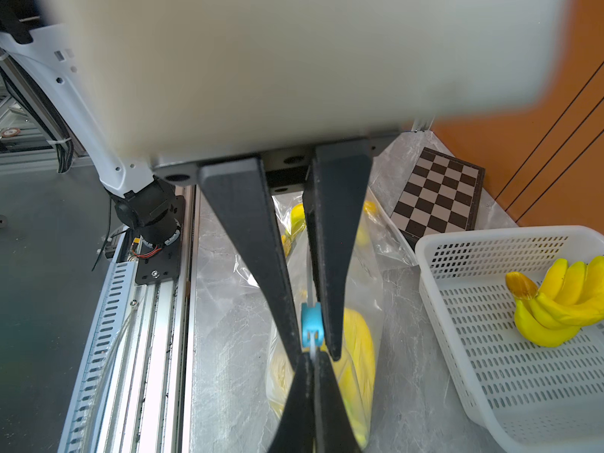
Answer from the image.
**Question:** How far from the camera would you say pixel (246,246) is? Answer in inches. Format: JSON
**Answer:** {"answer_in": 3.8}

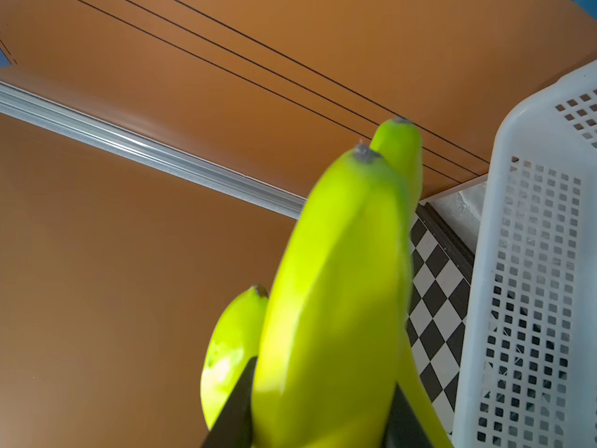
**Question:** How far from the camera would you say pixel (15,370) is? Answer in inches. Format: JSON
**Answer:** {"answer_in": 23.2}

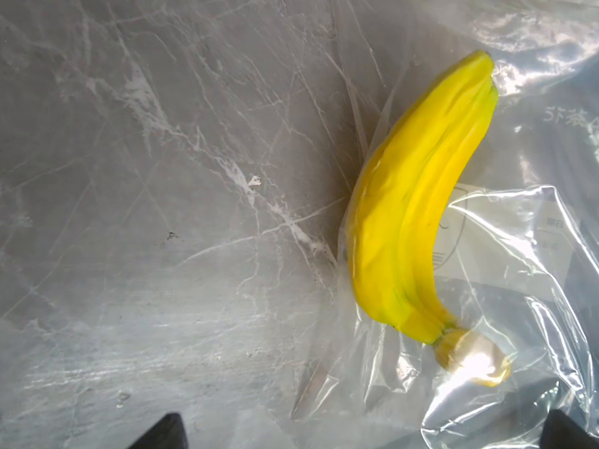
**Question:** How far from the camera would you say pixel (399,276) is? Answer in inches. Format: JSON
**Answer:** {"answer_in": 8.2}

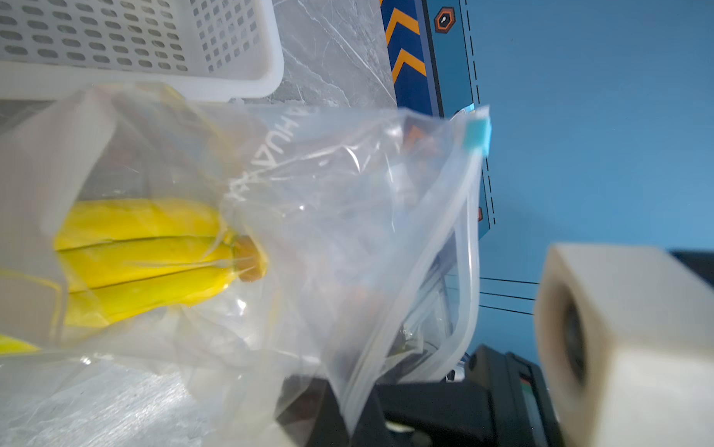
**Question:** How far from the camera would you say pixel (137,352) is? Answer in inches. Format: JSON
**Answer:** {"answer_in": 8.9}

